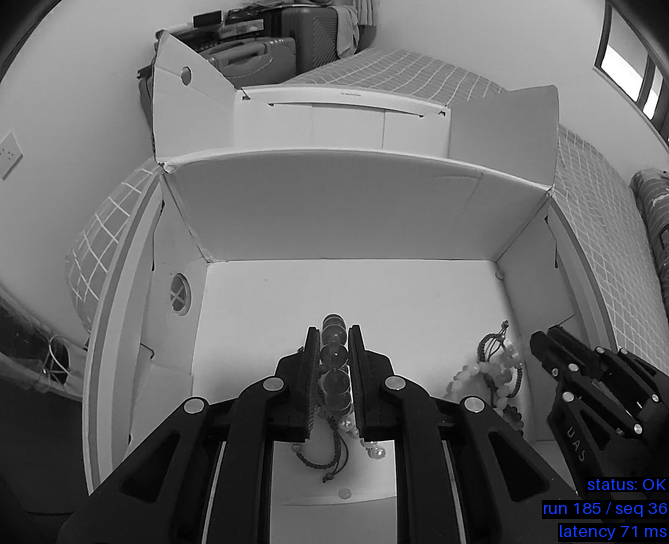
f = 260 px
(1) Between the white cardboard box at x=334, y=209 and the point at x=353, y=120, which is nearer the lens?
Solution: The white cardboard box at x=334, y=209
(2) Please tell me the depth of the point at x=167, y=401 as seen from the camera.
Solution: About 0.138 meters
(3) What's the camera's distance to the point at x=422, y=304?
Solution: About 0.235 meters
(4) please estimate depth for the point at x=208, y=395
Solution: About 0.179 meters
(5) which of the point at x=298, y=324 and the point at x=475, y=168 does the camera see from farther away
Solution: The point at x=298, y=324
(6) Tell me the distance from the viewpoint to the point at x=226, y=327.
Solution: About 0.210 meters
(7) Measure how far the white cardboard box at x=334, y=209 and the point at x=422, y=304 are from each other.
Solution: About 0.123 meters
